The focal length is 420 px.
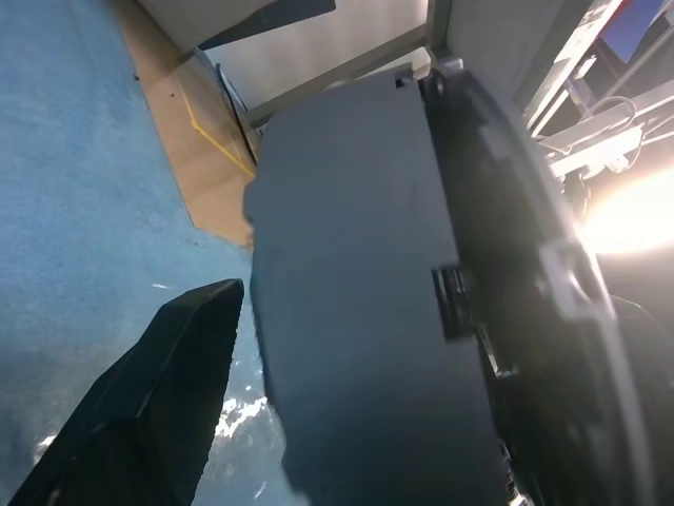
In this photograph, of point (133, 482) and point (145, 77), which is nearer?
point (133, 482)

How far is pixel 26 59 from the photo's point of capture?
0.226 metres

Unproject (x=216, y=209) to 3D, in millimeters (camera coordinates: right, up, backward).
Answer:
(-124, 49, -416)

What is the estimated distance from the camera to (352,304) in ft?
0.211

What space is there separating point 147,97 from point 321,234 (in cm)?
38.6

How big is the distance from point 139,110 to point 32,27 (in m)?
0.101

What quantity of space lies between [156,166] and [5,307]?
0.207 metres

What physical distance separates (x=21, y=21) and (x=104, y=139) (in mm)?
76

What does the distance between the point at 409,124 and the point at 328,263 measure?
29mm

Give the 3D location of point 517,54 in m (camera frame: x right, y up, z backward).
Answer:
(0.234, 0.271, -0.547)

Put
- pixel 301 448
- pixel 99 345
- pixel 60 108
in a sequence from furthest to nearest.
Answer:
pixel 60 108 → pixel 99 345 → pixel 301 448

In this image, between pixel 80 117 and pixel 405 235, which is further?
pixel 80 117

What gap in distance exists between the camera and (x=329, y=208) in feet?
0.230

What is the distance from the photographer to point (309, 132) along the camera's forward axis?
0.077 meters

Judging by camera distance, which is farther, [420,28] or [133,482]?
[420,28]

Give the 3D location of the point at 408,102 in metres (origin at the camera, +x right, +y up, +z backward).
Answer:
(0.012, 0.028, -0.075)

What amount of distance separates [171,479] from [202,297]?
0.032 m

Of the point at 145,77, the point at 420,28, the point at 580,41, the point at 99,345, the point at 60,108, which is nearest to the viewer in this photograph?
the point at 99,345

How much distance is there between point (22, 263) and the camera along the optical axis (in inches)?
6.24

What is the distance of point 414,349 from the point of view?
6.1 centimetres

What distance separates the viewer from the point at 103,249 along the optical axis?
0.211 metres

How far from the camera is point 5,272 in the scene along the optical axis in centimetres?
14.9

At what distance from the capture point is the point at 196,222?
35.0 centimetres
